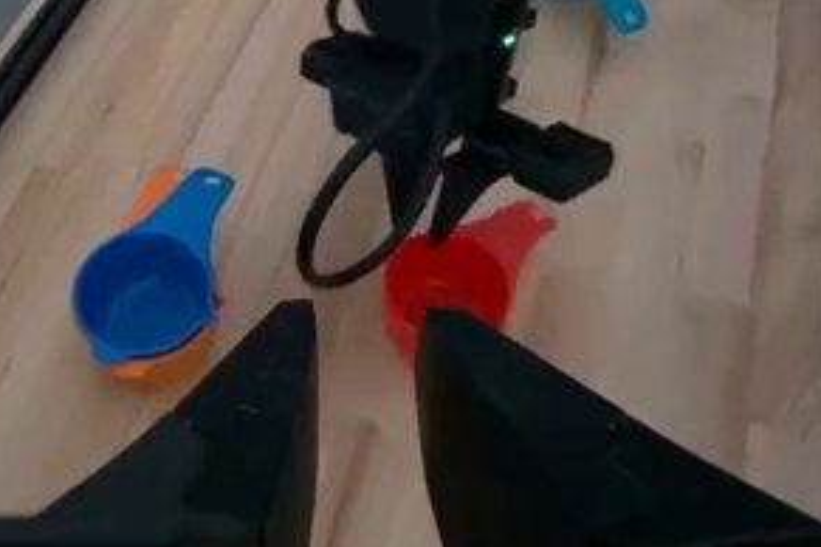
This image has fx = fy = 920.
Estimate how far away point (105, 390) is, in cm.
54.4
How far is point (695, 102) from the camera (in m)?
0.69
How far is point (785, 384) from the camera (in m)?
0.57
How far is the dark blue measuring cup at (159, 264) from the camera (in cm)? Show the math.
Actual span: about 7.2 cm
Opposite edges: (132, 230), (207, 325)
Span in pixels = sqrt((207 - 132)^2 + (325 - 230)^2) = 121 px
Depth = focal length * actual span / span in pixels = 920 * 7.2 / 121 = 54.7 cm
